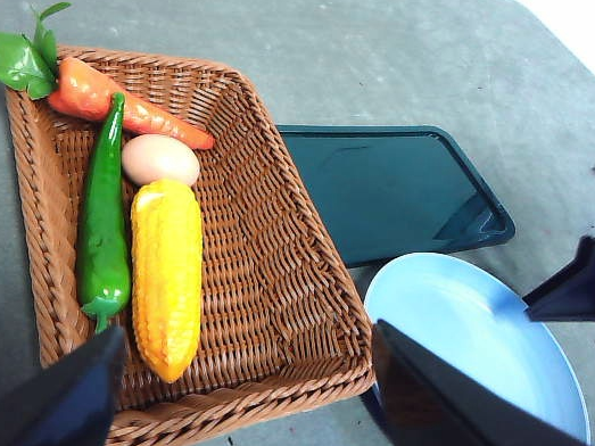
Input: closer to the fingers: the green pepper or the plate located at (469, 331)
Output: green pepper
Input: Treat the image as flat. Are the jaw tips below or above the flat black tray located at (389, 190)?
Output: below
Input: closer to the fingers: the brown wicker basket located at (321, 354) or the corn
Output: corn
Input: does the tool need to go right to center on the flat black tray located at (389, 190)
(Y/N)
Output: Y
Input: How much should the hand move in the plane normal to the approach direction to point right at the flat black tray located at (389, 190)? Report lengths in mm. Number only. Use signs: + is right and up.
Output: (144, -96)
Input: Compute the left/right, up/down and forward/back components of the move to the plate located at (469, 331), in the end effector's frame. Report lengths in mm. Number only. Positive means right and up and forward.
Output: (192, -187, 285)
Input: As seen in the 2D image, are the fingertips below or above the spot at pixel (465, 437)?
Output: above
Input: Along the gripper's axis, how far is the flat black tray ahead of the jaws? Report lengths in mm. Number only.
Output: 406
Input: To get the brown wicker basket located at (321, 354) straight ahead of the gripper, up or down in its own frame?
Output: down
